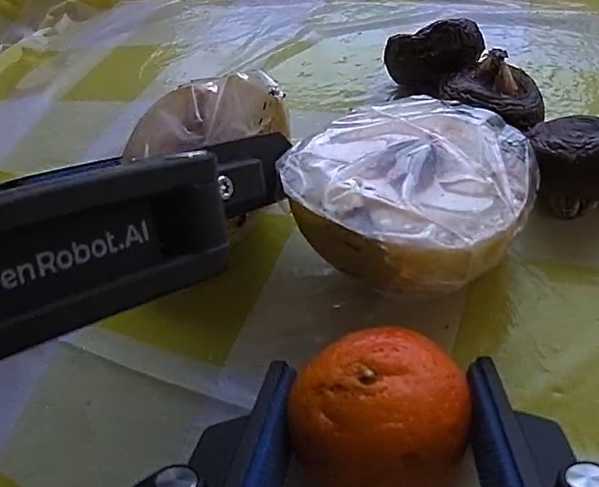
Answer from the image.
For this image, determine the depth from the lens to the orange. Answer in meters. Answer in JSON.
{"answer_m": 0.095}
